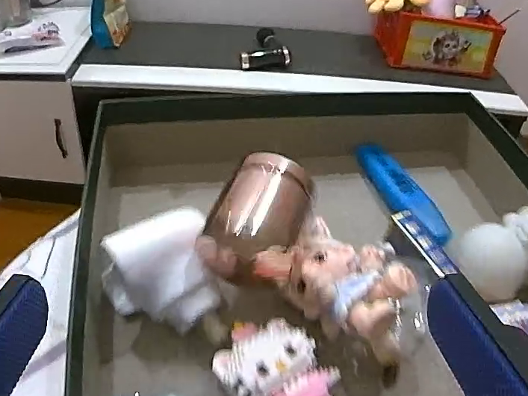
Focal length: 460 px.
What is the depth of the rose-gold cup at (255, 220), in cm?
22.0
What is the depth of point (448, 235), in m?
0.26
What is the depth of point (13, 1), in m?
1.14
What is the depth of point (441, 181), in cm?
32.3
